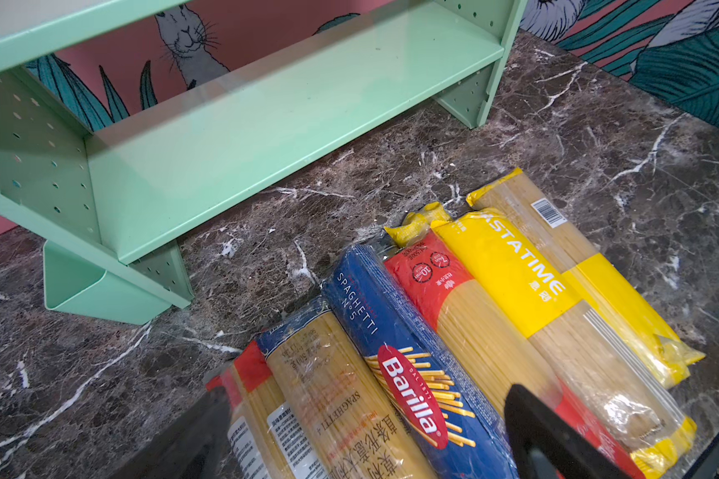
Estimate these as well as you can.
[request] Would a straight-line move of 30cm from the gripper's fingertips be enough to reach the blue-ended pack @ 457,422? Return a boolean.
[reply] true
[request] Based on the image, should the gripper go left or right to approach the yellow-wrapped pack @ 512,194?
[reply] right
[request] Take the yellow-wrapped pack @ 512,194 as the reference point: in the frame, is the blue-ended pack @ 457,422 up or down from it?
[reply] down
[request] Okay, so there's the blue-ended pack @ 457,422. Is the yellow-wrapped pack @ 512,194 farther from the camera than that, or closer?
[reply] farther
